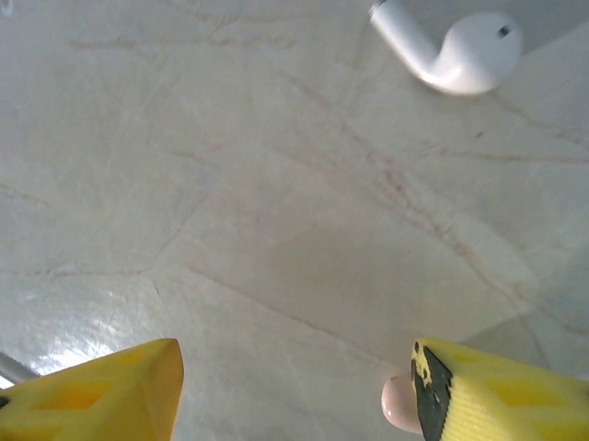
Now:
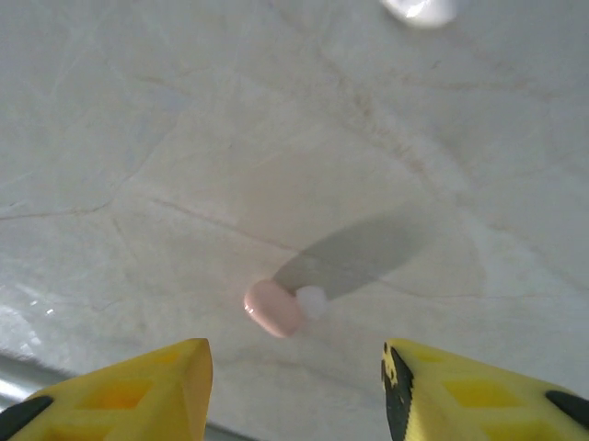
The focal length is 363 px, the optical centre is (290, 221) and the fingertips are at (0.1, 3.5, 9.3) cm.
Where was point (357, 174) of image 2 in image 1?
[391, 254]
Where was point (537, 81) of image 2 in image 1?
out of view
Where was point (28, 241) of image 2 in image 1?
[87, 296]
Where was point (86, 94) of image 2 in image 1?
[133, 168]
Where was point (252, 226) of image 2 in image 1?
[279, 301]
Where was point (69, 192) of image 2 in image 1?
[119, 255]
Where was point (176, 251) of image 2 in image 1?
[207, 318]
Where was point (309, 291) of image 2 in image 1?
[340, 377]
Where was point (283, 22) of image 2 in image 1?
[307, 95]
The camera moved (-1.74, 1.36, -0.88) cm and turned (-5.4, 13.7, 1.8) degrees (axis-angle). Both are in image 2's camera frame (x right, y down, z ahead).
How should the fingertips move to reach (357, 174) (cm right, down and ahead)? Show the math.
In image 1: (391, 254)
Lens distortion: small
Without the rotation = (391, 254) rotated by (5.4, -13.7, -1.8) degrees = (302, 217)
Shift in x = 302 - 357 = -55 px
Pixels from centre = 302 - 290 = 12 px
Depth = (focal length * move right - pixels from centre * move ahead) / shift = (363 * (-1.74) - 12 * (-0.88)) / (-55) = (-631.62 - (-10.56)) / (-55) = -621.06 / (-55) = 11.3 cm
Right of the camera = (x - centre x) * depth / focal length = (357 - 290) * 11.3 / 363 = 2.1 cm
Down from the camera = (y - centre y) * depth / focal length = (174 - 221) * 11.3 / 363 = -1.5 cm
Offset = (right, down, depth) - fingertips = (2.1, -1.5, 11.3) - (0.1, 3.5, 9.3) = (2.0, -5.0, 2.0) cm
Is that point where the fingertips would close? no
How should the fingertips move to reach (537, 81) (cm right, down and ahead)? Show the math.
In image 1: out of view, so can't triangulate
Depth ~ 9.7 cm
Right of the camera = (x - centre x) * depth / focal length = (537 - 290) * 9.7 / 363 = 6.6 cm
Down from the camera = (y - centre y) * depth / focal length = (81 - 221) * 9.7 / 363 = -3.7 cm
Offset = (right, down, depth) - fingertips = (6.6, -3.7, 9.7) - (0.1, 3.5, 9.3) = (6.5, -7.2, 0.4) cm
Is that point where the fingertips would close? no
